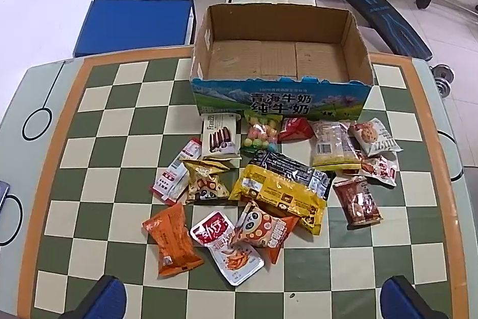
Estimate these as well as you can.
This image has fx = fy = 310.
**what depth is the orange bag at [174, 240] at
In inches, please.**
The depth is 20.2 in.

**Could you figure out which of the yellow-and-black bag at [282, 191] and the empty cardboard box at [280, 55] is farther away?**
The empty cardboard box is more distant.

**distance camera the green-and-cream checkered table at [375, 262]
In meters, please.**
That's 0.522 m.

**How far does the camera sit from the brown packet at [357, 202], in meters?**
It's about 0.556 m away.

